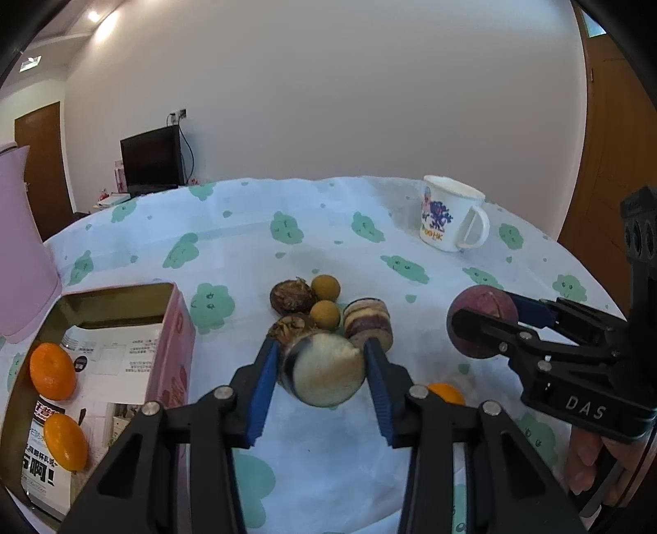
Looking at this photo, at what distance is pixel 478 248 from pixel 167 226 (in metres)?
0.475

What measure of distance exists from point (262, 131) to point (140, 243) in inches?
48.46

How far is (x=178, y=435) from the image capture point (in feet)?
0.202

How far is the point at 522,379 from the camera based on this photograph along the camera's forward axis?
0.077m

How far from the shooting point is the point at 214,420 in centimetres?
6.2

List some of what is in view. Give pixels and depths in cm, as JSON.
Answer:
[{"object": "white mug", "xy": [450, 214], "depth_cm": 30.6}, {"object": "pink tin", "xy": [177, 337], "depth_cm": 14.7}, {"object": "green-patterned cloth", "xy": [288, 230], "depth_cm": 34.2}, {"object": "cut dark root chunk", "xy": [325, 370], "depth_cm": 10.5}]

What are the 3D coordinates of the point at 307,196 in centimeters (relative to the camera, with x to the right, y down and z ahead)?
(-2.2, -12.9, 36.5)

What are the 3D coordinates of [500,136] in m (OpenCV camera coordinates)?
(0.891, -0.721, 0.855)

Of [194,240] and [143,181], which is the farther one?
[143,181]

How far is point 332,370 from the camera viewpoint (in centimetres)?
10.5

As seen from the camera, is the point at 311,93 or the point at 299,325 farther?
the point at 311,93

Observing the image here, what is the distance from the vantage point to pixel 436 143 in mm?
1003

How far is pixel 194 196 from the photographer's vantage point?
318 mm

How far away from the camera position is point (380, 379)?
8.6 centimetres

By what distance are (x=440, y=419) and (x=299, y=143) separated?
1396mm

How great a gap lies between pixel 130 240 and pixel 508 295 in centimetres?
42.9

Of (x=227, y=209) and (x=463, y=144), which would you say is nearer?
(x=227, y=209)

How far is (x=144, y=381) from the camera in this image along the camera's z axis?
0.142 m
